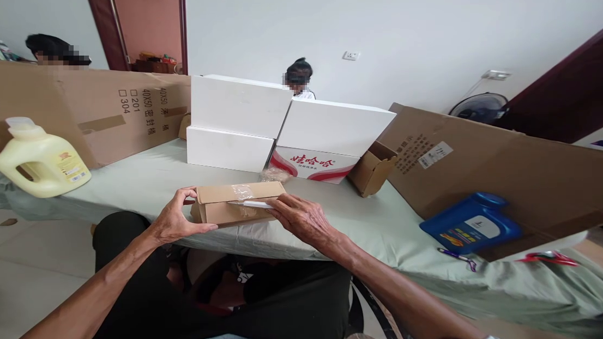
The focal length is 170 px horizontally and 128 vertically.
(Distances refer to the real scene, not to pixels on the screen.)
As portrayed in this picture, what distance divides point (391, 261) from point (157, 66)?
6.571 m

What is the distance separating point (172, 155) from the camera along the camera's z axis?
680 mm

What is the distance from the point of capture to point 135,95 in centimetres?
47.7

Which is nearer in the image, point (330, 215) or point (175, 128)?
point (330, 215)

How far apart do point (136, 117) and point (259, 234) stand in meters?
0.756

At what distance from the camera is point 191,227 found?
273 millimetres

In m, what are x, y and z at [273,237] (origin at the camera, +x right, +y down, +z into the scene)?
(-0.082, 0.261, 0.506)

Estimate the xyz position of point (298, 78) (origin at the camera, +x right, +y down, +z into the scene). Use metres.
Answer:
(-0.027, -0.816, 1.197)

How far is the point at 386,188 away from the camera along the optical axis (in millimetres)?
997

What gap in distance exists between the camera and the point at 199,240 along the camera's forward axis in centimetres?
47.1

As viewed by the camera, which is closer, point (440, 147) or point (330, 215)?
point (330, 215)

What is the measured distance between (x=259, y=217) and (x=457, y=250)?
65.8cm

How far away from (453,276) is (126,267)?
796 mm

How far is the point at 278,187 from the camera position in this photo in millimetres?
429

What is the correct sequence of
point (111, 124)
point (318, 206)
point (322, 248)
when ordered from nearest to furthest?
1. point (322, 248)
2. point (318, 206)
3. point (111, 124)

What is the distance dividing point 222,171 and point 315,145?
41.1cm

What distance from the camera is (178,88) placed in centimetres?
65.9

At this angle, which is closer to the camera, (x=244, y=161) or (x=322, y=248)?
(x=322, y=248)

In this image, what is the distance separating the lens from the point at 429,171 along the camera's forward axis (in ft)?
2.866

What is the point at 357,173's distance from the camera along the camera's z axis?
33.50 inches

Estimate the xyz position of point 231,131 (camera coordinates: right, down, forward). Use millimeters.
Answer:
(-259, -188, 598)

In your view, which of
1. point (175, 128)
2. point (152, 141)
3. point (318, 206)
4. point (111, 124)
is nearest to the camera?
point (318, 206)

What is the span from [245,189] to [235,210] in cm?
6.7
